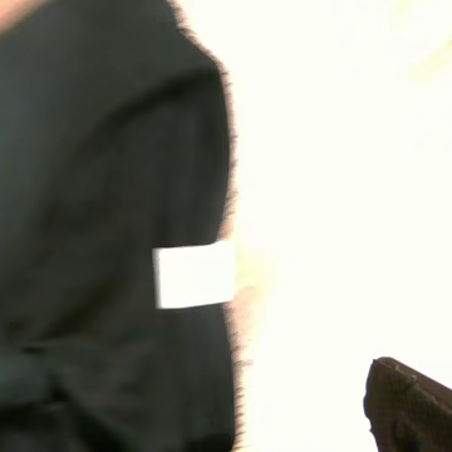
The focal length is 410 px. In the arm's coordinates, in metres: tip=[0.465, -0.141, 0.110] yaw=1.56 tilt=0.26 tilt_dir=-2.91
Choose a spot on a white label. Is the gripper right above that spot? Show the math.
White label: pixel (192, 276)
Spot straight below the gripper: (186, 249)
Offset right in the image ≈ 0.003 m
Offset up in the image ≈ -0.015 m
Image right, in the arm's axes = (cos(yaw), sin(yaw)) = (cos(1.56), sin(1.56)) = (0.011, 1.000)
Image up, in the arm's axes = (-sin(yaw), cos(yaw)) = (-1.000, 0.011)
Move = offset right × image right + offset up × image up = 0.003 × (0.011, 1.000) + (-0.015) × (-1.000, 0.011) = (0.015, 0.003) m
New position = tip + move = (0.465, -0.141) + (0.015, 0.003) = (0.480, -0.138) m
Length of the move = √(0.015² + 0.003²) = 0.015 m
Lined up (within 0.02 m)? 0.015 < 0.02, so yes
